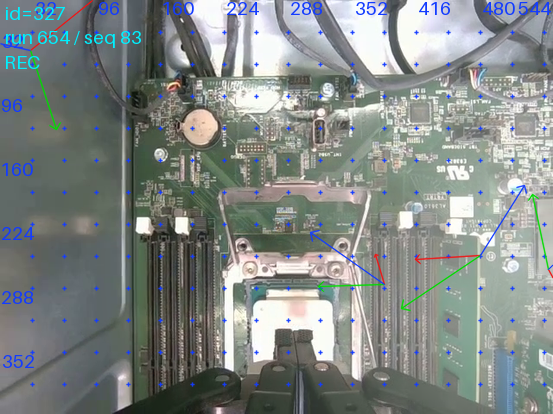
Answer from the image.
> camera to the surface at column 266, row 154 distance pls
It's about 193 mm away.
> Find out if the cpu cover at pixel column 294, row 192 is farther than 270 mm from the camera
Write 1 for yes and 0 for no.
0
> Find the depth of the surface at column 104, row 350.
Around 167 mm.
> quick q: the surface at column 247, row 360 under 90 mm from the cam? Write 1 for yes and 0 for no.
0
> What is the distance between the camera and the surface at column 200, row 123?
187 mm.
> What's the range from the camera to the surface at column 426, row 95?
Looks like 191 mm.
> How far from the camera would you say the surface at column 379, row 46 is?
About 204 mm from the camera.
